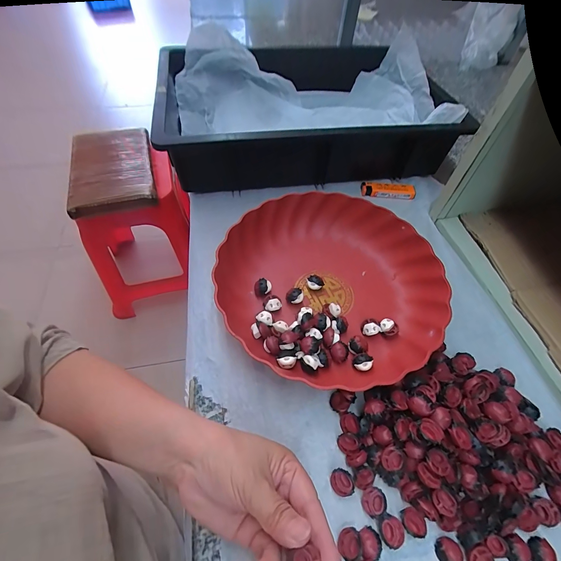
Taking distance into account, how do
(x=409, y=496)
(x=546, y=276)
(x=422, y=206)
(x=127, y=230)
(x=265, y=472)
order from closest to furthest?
(x=265, y=472) < (x=409, y=496) < (x=546, y=276) < (x=422, y=206) < (x=127, y=230)

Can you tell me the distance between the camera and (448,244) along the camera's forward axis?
430 mm

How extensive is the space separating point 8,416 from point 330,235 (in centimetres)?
36.1

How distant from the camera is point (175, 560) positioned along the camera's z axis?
0.321 m

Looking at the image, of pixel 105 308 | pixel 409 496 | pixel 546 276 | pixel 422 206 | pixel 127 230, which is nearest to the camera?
pixel 409 496

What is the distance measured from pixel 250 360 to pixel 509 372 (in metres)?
0.269

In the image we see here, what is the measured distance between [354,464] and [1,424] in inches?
9.92

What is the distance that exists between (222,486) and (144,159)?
960 millimetres

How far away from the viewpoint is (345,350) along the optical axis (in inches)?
12.27

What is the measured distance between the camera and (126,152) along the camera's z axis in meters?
0.949

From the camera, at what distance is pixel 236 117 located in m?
0.573

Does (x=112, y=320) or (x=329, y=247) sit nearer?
(x=329, y=247)

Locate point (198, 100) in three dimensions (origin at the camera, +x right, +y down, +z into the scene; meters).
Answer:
(-0.150, -0.333, 0.563)

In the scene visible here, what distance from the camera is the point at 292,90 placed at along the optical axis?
60.7cm

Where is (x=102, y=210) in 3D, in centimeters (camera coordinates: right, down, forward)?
(-48.1, -18.8, 82.3)

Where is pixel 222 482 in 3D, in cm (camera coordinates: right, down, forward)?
(-4.0, 14.0, 21.1)

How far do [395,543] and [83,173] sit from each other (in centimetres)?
109.0

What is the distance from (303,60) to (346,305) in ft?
1.766

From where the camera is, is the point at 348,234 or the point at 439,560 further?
the point at 348,234

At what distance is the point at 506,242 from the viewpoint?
16.34 inches

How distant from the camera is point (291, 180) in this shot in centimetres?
46.7

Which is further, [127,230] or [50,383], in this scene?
[127,230]

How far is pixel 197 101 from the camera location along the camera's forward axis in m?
0.564
